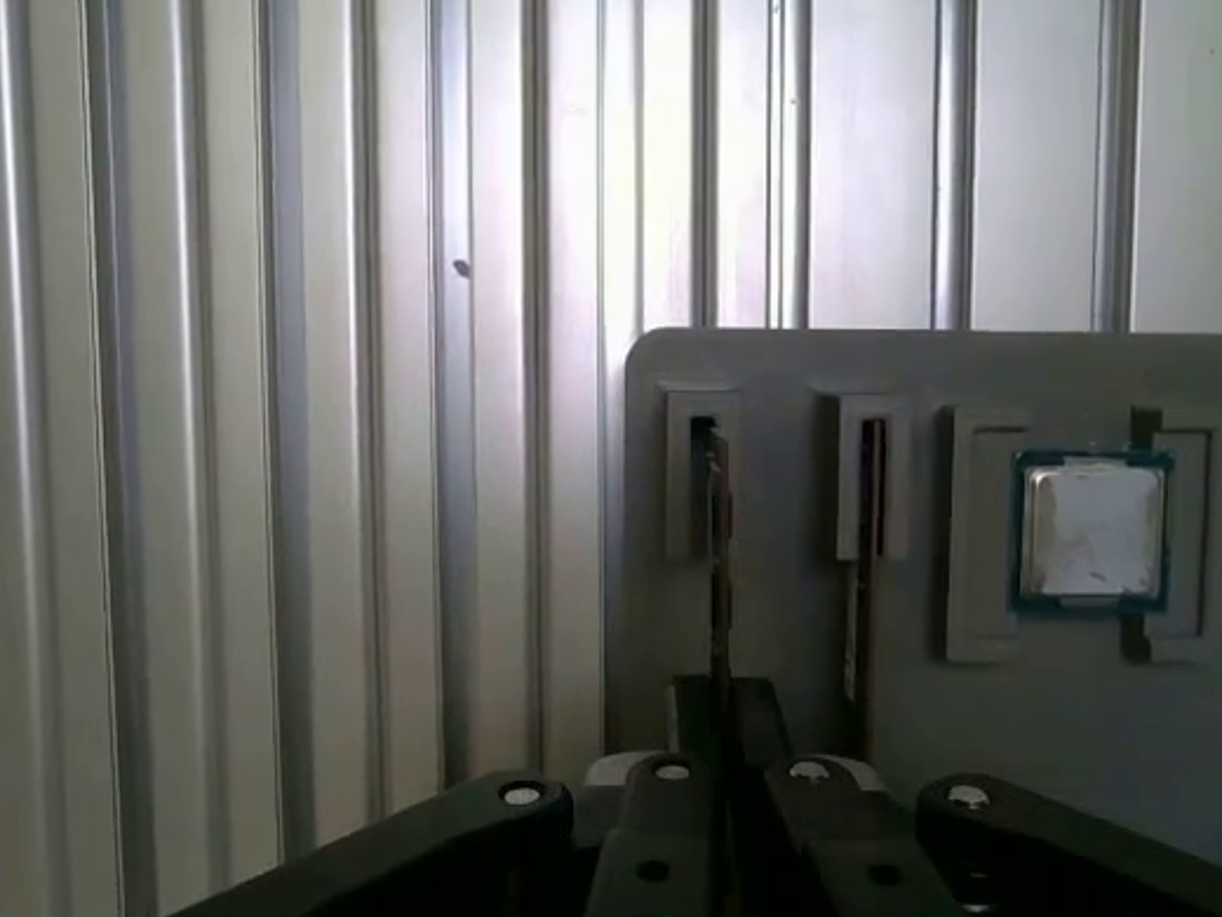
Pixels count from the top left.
Would the square processor at pixel (1091, 511) go between two walls 8 centimeters apart?
(A) No (B) Yes
Answer: (B)
